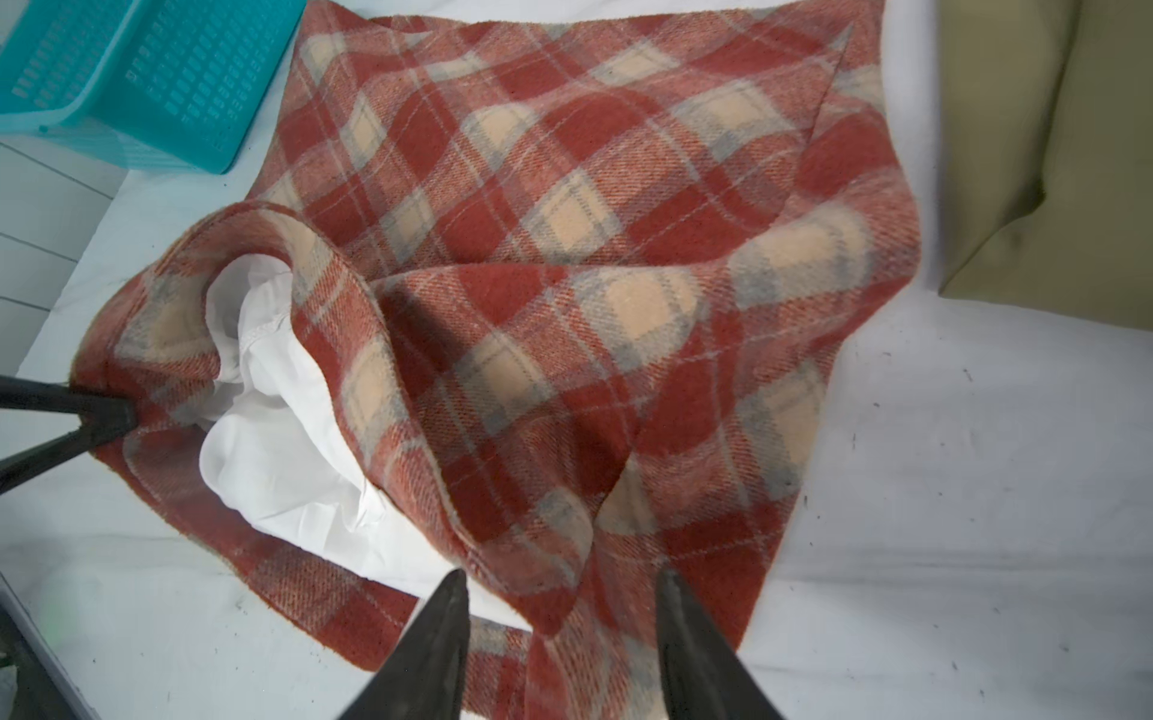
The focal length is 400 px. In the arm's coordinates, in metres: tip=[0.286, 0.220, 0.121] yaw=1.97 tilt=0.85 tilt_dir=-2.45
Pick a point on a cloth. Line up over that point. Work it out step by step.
Cloth: pixel (590, 226)
Spot straight below the gripper: (621, 548)
Gap right in the image ≈ -0.005 m
Gap up in the image ≈ 0.146 m
Image right, in the arm's axes = (cos(yaw), sin(yaw)) = (cos(1.97), sin(1.97)) = (-0.389, 0.921)
Image up, in the arm's axes = (-sin(yaw), cos(yaw)) = (-0.921, -0.389)
Move = gap right × image right + gap up × image up = -0.005 × (-0.389, 0.921) + 0.146 × (-0.921, -0.389) = (-0.133, -0.061) m
Goal = tip + move = (0.286, 0.220) + (-0.133, -0.061) = (0.153, 0.159) m
Length of the move = √((-0.133)² + (-0.061)²) = 0.146 m
Lined up before moving (within 0.02 m)? 0.146 ≥ 0.02, so no
